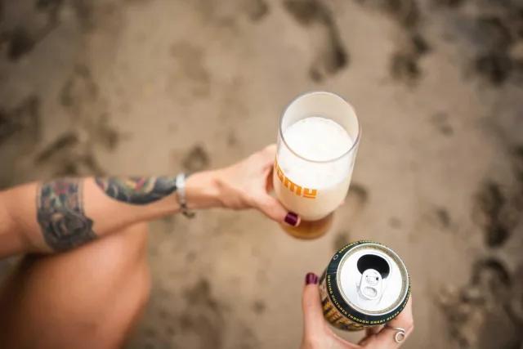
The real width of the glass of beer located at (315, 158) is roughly 0.068 m.
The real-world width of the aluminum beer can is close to 0.071 m.
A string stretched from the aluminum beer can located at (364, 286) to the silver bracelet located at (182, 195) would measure 0.233 m.
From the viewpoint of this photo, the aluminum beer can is 0.690 m away.
